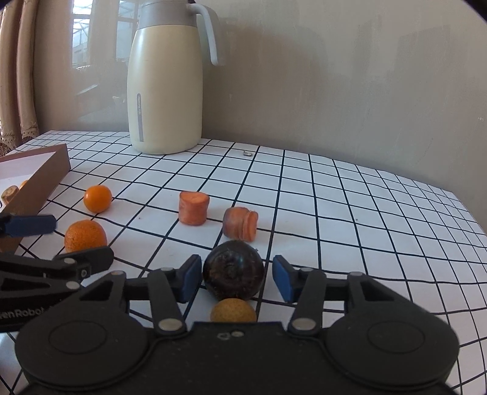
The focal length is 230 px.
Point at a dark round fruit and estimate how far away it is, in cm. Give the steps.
Pixel: (232, 268)
Opposite edges: (202, 270), (264, 270)
Span in pixels = 264 − 202 = 62 px
True span ≈ 3.8 cm
Depth = focal length × true span / span in pixels = 230 × 3.8 / 62 = 14.1 cm
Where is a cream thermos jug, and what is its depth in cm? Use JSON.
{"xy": [164, 83], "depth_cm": 29.1}
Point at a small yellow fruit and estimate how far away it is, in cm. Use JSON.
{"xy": [229, 310], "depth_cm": 12.5}
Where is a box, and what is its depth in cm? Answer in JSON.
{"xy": [53, 159], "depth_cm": 24.4}
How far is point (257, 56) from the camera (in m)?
0.35
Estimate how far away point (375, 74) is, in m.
0.31
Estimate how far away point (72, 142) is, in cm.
40.9
